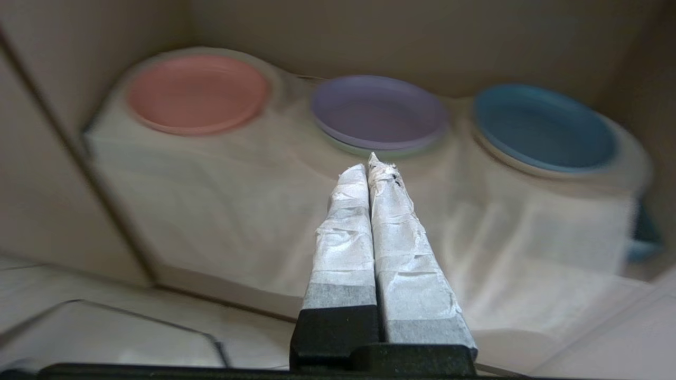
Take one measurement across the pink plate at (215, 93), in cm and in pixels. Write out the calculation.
Actual size ≈ 20.4 cm
Edges: (127, 93), (271, 93)
Apparent size = 271 - 127 = 144 px
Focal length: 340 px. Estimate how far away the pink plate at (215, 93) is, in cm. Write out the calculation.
Distance = focal length · actual size / apparent size = 340 · 20.4 / 144 = 48.2 cm
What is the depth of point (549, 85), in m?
0.611
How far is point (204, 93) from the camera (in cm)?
52.5
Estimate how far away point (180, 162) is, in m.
0.456
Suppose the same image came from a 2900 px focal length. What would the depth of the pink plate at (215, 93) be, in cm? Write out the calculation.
Distance = focal length · actual size / apparent size = 2900 · 20.4 / 144 = 410.8 cm
